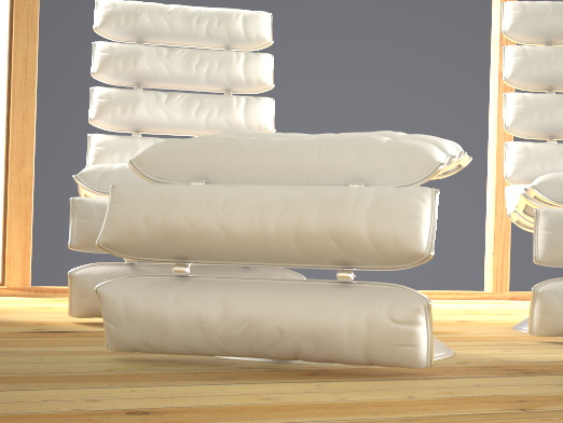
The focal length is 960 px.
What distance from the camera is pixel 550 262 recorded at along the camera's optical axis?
206 cm

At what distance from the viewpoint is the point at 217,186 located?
159 centimetres

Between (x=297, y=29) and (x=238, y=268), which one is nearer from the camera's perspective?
(x=238, y=268)

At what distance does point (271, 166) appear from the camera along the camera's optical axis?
1.65 m

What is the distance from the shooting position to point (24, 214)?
3.30 metres

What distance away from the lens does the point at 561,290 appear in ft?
6.79

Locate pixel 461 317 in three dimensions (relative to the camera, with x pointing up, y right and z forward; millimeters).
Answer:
(-317, 535, 2813)

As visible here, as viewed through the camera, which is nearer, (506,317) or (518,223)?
(518,223)

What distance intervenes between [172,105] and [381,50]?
3.65 ft

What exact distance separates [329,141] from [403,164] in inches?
5.6

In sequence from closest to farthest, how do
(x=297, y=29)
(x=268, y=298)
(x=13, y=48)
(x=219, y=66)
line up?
(x=268, y=298), (x=219, y=66), (x=13, y=48), (x=297, y=29)

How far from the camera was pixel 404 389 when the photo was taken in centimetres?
136

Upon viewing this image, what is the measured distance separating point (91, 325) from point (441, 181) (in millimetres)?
1929

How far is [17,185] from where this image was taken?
10.8 feet

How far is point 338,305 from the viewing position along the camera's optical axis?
148 centimetres

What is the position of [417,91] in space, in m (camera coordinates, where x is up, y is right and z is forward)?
(0.48, 0.54, 3.79)

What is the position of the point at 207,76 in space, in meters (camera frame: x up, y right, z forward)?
(0.42, -0.23, 3.04)

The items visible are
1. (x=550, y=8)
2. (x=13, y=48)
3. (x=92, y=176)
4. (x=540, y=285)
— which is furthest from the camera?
(x=13, y=48)

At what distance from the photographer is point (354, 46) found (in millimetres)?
3712

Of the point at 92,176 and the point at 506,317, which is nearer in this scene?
the point at 92,176

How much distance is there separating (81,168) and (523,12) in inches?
62.2

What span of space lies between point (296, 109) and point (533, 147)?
46.4 inches

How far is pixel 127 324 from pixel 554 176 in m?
1.08
